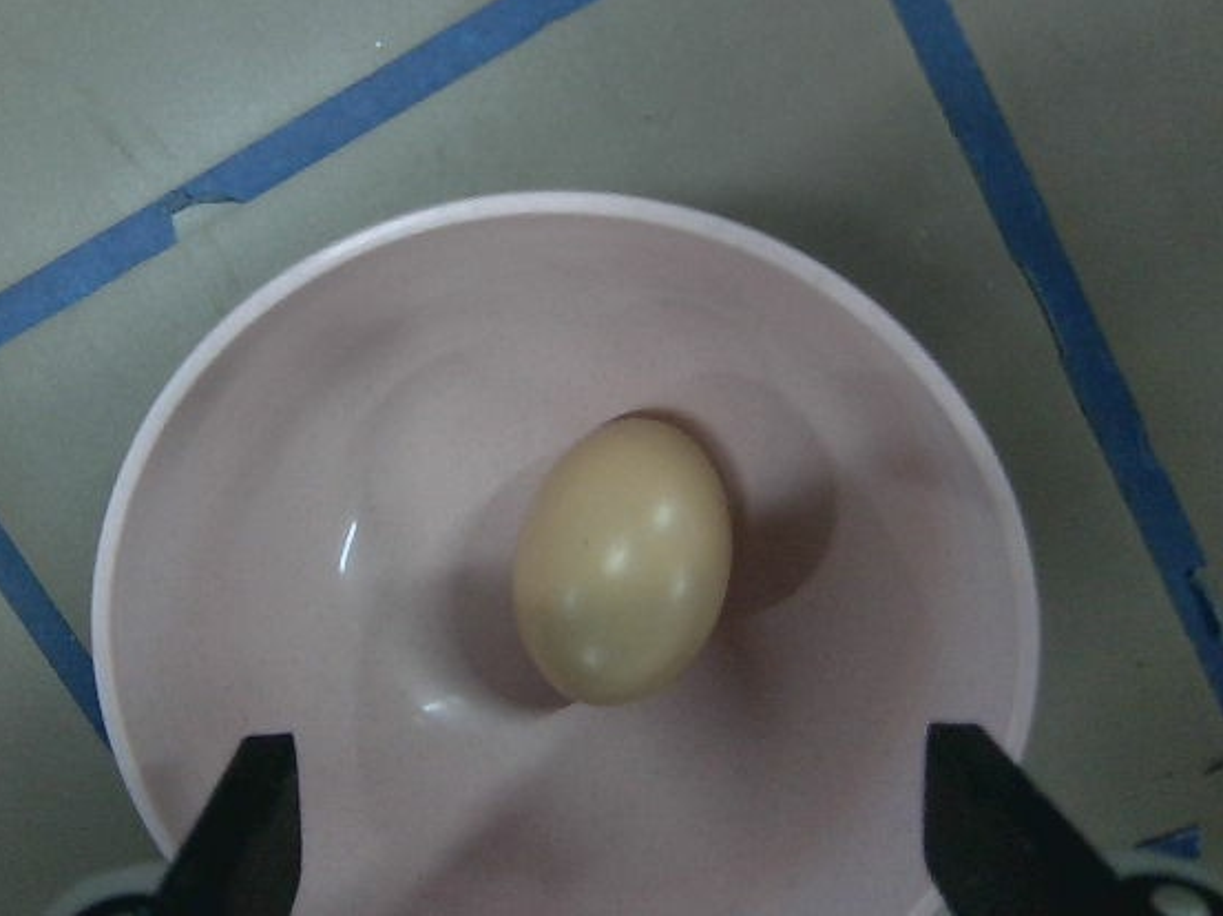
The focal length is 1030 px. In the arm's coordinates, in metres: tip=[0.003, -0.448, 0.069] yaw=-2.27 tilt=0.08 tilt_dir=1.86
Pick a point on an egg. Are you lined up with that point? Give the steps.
Egg: pixel (629, 529)
Spot straight below the gripper: (597, 659)
Error right in the image ≈ 0.006 m
Error up in the image ≈ 0.024 m
Image right, in the arm's axes = (cos(yaw), sin(yaw)) = (cos(-2.27), sin(-2.27)) = (-0.644, -0.765)
Image up, in the arm's axes = (-sin(yaw), cos(yaw)) = (0.765, -0.644)
Move = error right · image right + error up · image up = 0.006 · (-0.644, -0.765) + 0.024 · (0.765, -0.644) = (0.014, -0.020) m
Goal = tip + move = (0.003, -0.448) + (0.014, -0.020) = (0.017, -0.468) m
Distance to move = √(0.014² + (-0.020)²) = 0.024 m
Lined up (within 0.02 m)? 0.024 ≥ 0.02, so no
